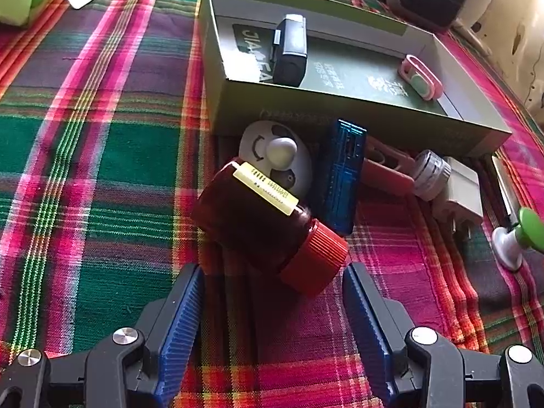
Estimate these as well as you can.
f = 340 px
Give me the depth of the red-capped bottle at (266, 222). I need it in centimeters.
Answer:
about 11.8 centimeters
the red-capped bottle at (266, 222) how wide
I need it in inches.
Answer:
about 1.2 inches
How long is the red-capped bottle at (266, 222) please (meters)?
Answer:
about 0.056 meters
